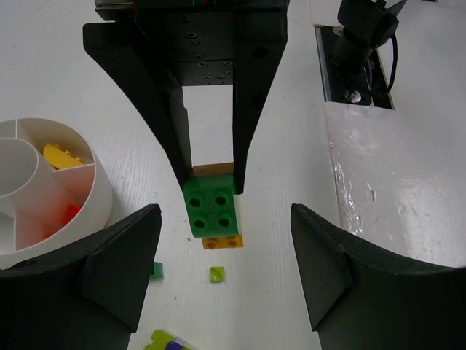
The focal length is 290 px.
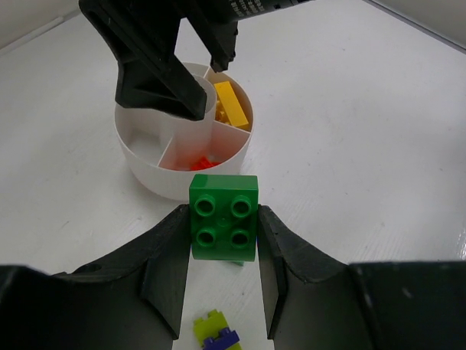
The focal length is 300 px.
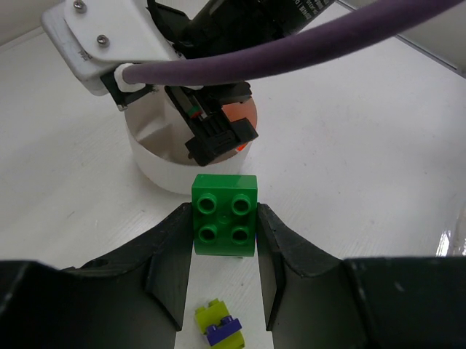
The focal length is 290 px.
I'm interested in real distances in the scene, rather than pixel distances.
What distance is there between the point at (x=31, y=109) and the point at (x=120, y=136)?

Around 12.6 cm, point to point.

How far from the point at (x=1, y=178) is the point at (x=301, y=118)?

I get 41.8 cm.

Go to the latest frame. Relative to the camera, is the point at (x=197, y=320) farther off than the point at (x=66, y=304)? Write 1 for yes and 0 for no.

1

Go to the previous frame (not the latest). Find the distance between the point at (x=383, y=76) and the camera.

Looks like 53.2 cm.

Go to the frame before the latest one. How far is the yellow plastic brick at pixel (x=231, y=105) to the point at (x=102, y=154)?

18.2 cm or so.

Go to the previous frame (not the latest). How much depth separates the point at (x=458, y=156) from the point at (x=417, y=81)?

7.3 cm farther.

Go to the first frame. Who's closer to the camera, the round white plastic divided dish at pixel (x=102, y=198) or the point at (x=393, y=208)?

The round white plastic divided dish at pixel (x=102, y=198) is the nearer one.

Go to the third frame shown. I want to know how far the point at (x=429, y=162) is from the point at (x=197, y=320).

Around 44.4 cm, point to point.

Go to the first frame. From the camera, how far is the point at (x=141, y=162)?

40.1 cm, roughly.

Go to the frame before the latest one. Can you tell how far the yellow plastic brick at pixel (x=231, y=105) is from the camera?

Its depth is about 33.6 cm.

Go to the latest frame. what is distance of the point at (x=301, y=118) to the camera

About 46.5 cm from the camera.

